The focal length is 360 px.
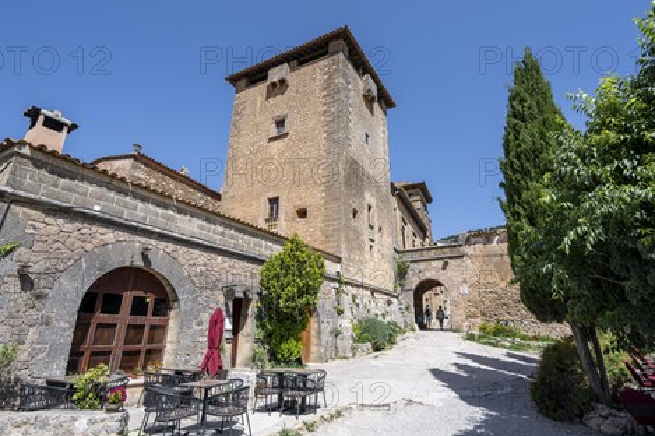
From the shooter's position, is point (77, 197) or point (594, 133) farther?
point (77, 197)

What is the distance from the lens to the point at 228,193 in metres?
16.8

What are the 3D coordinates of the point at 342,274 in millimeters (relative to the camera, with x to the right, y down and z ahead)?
(595, 2105, 13676)

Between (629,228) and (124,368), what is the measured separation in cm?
813

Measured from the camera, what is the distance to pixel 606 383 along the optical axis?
669 centimetres

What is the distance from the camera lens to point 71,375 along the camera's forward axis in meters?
6.09

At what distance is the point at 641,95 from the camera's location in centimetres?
418

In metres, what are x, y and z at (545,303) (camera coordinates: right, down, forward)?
(4.71, 1.84, 7.76)

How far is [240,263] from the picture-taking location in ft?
31.9

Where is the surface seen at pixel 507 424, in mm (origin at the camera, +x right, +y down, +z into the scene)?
(3156, 3591, 6342)

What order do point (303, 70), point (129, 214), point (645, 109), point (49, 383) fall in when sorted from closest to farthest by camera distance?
point (645, 109), point (49, 383), point (129, 214), point (303, 70)

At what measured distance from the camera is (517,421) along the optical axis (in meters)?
6.47

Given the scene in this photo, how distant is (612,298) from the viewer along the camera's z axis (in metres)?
4.23

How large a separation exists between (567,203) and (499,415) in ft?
15.4

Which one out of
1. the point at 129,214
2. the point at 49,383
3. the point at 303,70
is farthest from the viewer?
the point at 303,70

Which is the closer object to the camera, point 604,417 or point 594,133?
point 594,133

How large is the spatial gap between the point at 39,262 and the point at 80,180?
157 centimetres

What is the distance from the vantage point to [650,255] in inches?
130

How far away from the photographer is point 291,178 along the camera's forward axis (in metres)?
15.6

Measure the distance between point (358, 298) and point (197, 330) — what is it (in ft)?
25.5

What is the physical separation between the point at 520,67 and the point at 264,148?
1103cm

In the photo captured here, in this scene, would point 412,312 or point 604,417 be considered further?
point 412,312

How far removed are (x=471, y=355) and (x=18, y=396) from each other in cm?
1242
